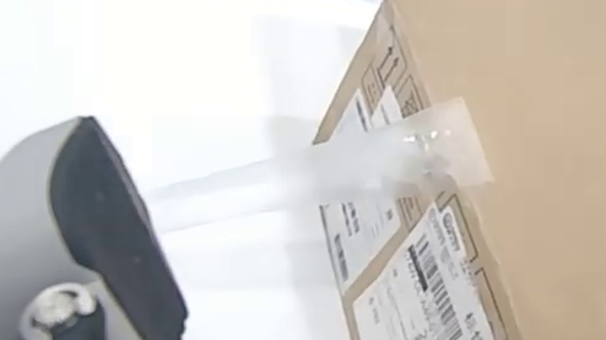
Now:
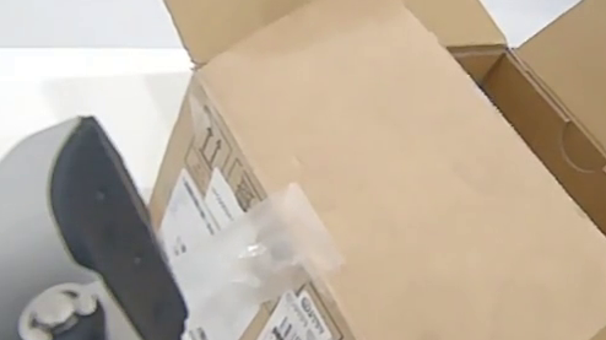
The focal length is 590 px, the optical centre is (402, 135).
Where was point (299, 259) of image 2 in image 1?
[450, 171]
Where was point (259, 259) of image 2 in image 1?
[410, 169]
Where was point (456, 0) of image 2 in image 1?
out of view
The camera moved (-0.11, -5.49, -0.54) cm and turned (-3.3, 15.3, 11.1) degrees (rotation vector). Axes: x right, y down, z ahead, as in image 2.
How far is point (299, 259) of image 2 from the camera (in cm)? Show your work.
Match in image 1: (450, 171)
Lens distortion: small
Without the rotation = (450, 171) rotated by (3.3, -15.3, -11.1) degrees = (295, 143)
Shift in y = 143 − 259 = -116 px
Pixels from centre = 143 − 135 = 8 px
Depth = (focal length × move down − pixels from centre × move ahead) / shift = (590 × (-5.49) − 8 × (-0.54)) / (-116) = (-3239.1 − (-4.32)) / (-116) = -3234.78 / (-116) = 27.9 cm
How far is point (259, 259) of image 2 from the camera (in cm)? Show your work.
Match in image 1: (410, 169)
Lens distortion: small
Without the rotation = (410, 169) rotated by (3.3, -15.3, -11.1) degrees = (254, 149)
Shift in y = 149 − 259 = -110 px
Pixels from centre = 149 − 135 = 14 px
Depth = (focal length × move down − pixels from centre × move ahead) / shift = (590 × (-5.49) − 14 × (-0.54)) / (-110) = (-3239.1 − (-7.56)) / (-110) = -3231.54 / (-110) = 29.4 cm
